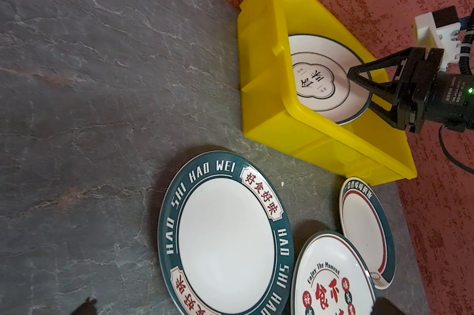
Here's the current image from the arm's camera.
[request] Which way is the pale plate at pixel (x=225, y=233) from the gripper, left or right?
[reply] left
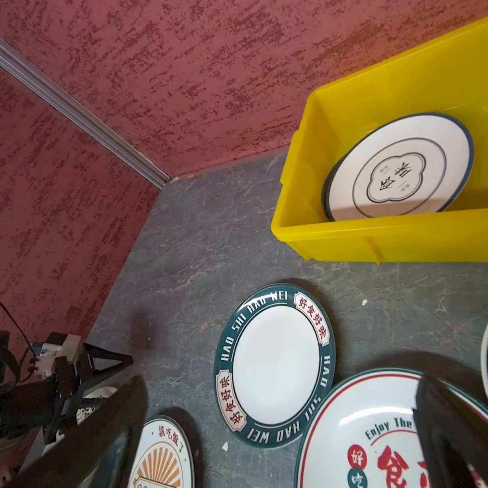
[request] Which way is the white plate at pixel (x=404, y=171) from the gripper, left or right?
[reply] right
